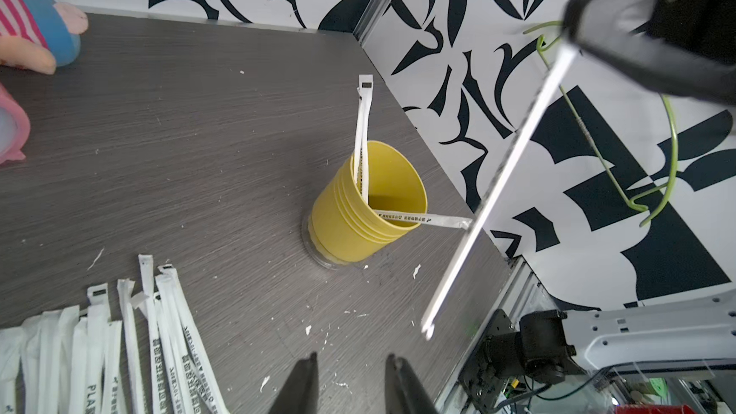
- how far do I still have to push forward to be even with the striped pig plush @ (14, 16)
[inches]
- Approximately 10.6 in.
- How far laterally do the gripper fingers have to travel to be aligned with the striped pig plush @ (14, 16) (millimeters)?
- From here, 326 mm to the left.
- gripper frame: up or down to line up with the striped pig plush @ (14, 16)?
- It's up in the gripper's frame.
